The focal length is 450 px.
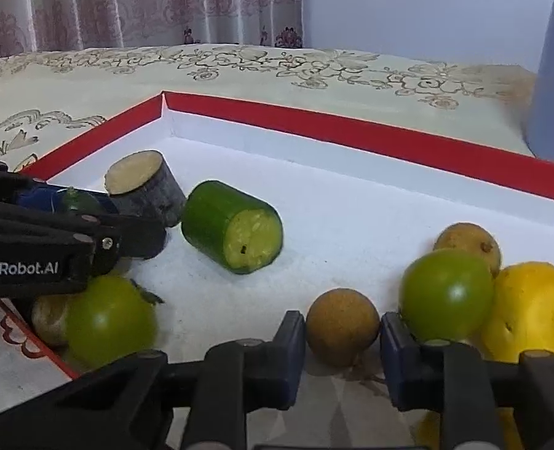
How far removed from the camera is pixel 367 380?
14.8cm

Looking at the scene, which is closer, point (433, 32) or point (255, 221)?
point (255, 221)

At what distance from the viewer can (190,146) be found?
31.4 cm

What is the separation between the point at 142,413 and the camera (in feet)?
0.238

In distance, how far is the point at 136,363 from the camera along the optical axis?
8.8 cm

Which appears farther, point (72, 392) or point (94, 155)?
point (94, 155)

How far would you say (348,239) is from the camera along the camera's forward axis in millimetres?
218

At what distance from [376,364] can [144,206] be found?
0.413 ft

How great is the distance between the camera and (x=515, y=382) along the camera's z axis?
8.0 centimetres

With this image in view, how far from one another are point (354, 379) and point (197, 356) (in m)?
0.061

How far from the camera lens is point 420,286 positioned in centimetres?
14.8

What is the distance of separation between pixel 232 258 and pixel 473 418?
0.140m

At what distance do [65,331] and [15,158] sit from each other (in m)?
0.246

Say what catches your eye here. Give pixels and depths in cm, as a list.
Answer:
- yellow fruit [535,310]: 13.5 cm
- small brown round fruit [343,319]: 13.5 cm
- round green fruit [445,294]: 14.1 cm

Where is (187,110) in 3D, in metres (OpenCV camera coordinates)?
(-0.064, -0.079, 0.312)

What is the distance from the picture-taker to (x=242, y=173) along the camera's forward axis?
0.276 m

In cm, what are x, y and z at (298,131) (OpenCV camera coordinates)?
(1.2, -5.6, 27.0)

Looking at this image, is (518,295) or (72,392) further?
(518,295)
